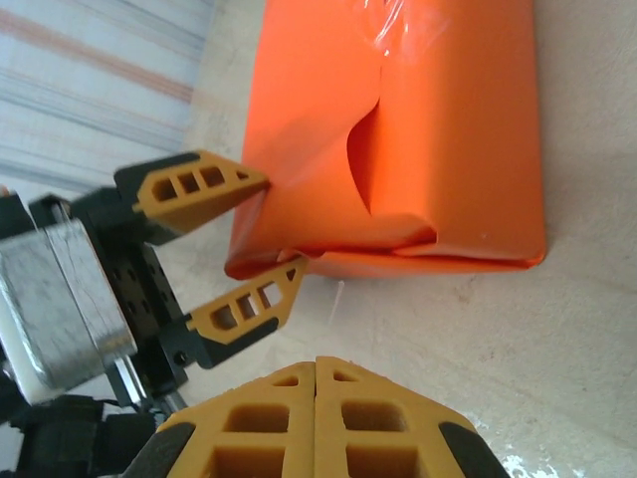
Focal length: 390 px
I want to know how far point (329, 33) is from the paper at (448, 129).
8.6 cm.

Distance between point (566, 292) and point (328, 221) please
9.1 cm.

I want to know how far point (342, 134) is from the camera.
14.0 cm.

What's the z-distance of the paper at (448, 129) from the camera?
12.1 cm.

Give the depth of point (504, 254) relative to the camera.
14.0 cm.

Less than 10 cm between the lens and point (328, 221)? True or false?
False.

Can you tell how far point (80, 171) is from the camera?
68.1 cm.

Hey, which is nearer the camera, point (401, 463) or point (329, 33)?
Point (401, 463).

